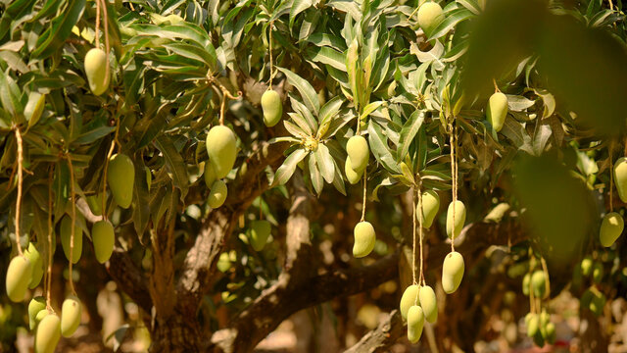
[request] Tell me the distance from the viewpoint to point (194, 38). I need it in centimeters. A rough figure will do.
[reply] Somewhere near 258 centimeters.
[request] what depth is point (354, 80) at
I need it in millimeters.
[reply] Roughly 2770 millimeters from the viewpoint.
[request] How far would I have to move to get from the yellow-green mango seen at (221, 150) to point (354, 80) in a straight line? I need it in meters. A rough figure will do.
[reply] Approximately 0.44 meters.
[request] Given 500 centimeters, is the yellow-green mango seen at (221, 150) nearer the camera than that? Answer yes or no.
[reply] yes
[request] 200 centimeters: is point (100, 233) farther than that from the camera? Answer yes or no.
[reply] yes
